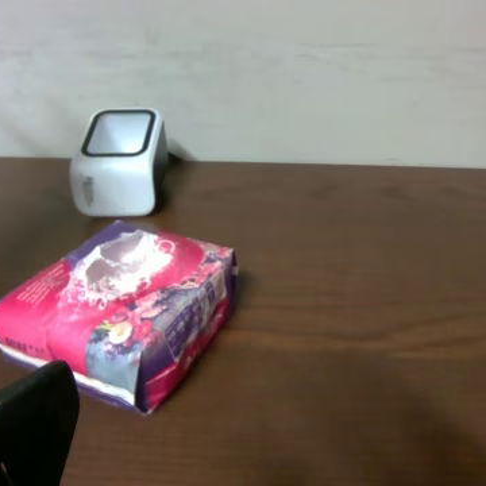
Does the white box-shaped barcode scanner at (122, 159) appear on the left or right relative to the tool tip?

The answer is left.

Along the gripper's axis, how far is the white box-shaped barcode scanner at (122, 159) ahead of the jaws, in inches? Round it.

Estimated 15 in.

